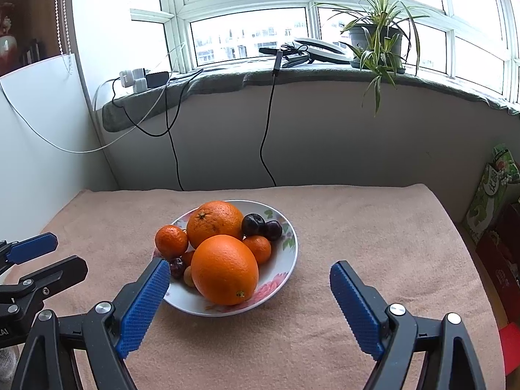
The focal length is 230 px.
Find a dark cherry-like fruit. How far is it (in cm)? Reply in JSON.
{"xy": [253, 224], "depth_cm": 25.9}
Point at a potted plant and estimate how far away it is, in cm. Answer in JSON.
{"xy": [370, 42], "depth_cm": 29.4}
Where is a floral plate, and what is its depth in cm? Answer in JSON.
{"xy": [274, 273], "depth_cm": 23.2}
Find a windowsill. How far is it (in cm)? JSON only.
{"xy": [225, 77], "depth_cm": 42.7}
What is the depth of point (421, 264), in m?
0.22
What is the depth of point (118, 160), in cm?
59.7
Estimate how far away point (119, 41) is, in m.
0.55
